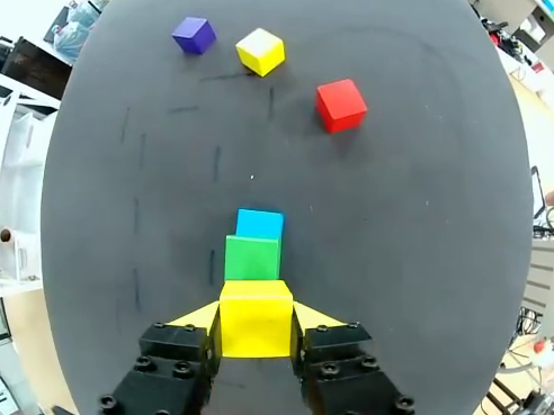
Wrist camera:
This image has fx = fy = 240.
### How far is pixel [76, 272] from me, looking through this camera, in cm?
20.9cm.

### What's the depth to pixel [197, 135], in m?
0.202m.

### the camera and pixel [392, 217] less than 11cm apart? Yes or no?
No.

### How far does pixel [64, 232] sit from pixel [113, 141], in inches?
5.5in.

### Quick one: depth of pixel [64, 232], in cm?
21.4cm.

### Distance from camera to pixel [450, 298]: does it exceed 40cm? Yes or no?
No.

